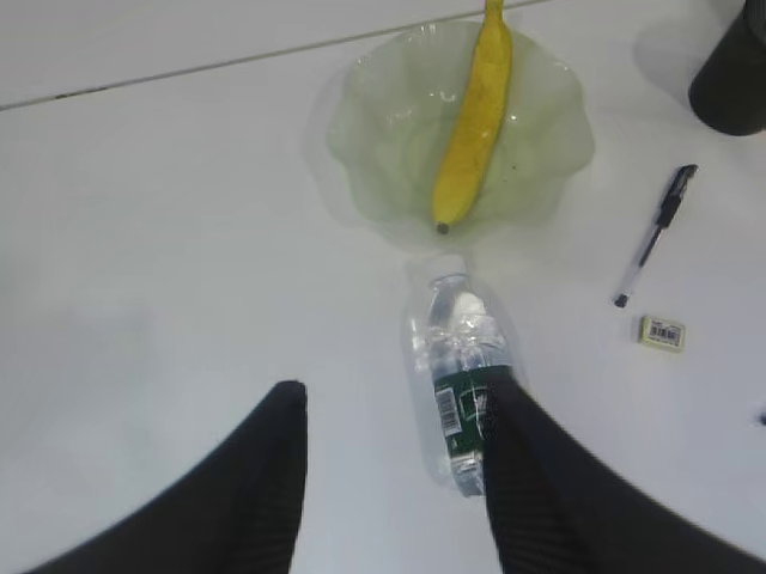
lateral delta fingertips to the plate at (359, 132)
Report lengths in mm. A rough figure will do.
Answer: left by 27
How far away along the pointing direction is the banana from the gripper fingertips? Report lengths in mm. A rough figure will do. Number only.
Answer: 423
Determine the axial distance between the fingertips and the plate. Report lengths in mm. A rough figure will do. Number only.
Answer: 429
